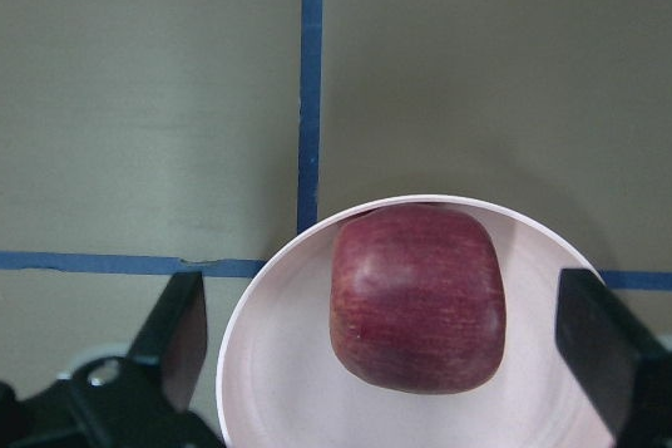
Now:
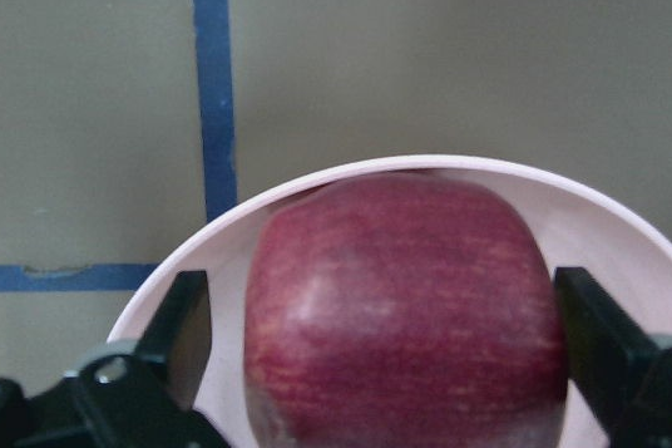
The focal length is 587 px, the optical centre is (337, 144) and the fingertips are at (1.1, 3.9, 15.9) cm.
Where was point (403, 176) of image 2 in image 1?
[420, 205]
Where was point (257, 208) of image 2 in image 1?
[333, 223]
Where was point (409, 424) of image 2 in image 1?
[419, 327]
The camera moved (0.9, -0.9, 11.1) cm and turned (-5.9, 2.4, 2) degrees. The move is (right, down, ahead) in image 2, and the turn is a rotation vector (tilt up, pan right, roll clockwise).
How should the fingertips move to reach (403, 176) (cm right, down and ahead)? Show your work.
In image 1: (420, 205)
Lens distortion: small
Corrected for the turn = (420, 205) rotated by (5.9, -2.4, -2) degrees = (396, 142)
Shift in y = 142 − 176 = -34 px
Pixels from centre = 142 − 144 = -2 px
Depth = (focal length × move down − pixels from centre × move ahead) ÷ shift = (587 × (-0.9) − (-2) × 11.1) ÷ (-34) = (-528.3 − (-22.2)) ÷ (-34) = -506.1 ÷ (-34) = 14.9 cm
Right of the camera = (x − centre x) × depth ÷ focal length = (403 − 337) × 14.9 ÷ 587 = 1.7 cm
Down from the camera = (y − centre y) × depth ÷ focal length = (176 − 144) × 14.9 ÷ 587 = 0.8 cm
From the fingertips = (right, down, depth) − fingertips = (1.7, 0.8, 14.9) − (1.1, 3.9, 15.9) = (0.6, -3.1, -1.0) cm
Would closing now pinch that exact spot? no
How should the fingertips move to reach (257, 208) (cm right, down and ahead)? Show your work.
In image 1: (333, 223)
Lens distortion: small
Corrected for the turn = (333, 223) rotated by (5.9, -2.4, -2) degrees = (310, 163)
Shift in x = 310 − 257 = 53 px
Pixels from centre = 310 − 337 = -27 px
Depth = (focal length × move right − pixels from centre × move ahead) ÷ shift = (587 × 0.9 − (-27) × 11.1) ÷ 53 = (528.3 − (-299.7)) ÷ 53 = 828 ÷ 53 = 15.6 cm
Right of the camera = (x − centre x) × depth ÷ focal length = (257 − 337) × 15.6 ÷ 587 = -2.1 cm
Down from the camera = (y − centre y) × depth ÷ focal length = (208 − 144) × 15.6 ÷ 587 = 1.7 cm
From the fingertips = (right, down, depth) − fingertips = (-2.1, 1.7, 15.6) − (1.1, 3.9, 15.9) = (-3.2, -2.2, -0.3) cm
Would closing now pinch that exact spot? no
